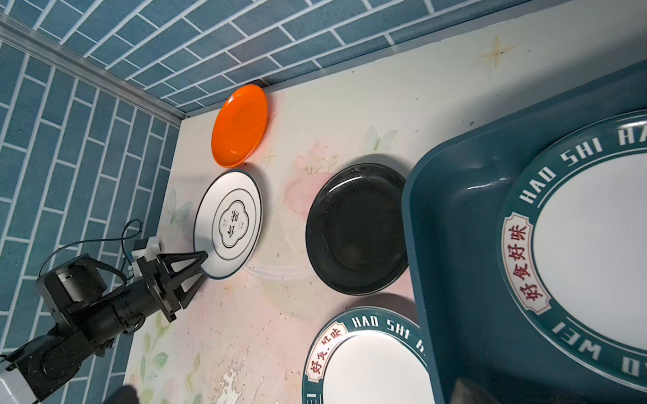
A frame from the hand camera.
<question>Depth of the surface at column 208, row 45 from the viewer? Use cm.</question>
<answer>roughly 53.2 centimeters</answer>
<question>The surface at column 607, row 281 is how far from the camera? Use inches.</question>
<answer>roughly 10.3 inches</answer>
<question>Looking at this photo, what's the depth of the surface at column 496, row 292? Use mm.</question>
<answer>roughly 308 millimeters</answer>
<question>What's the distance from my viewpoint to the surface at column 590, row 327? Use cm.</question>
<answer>roughly 25.6 centimeters</answer>
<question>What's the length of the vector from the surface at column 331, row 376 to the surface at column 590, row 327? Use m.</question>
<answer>roughly 0.244 meters</answer>
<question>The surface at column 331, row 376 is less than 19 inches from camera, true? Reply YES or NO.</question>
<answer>YES</answer>
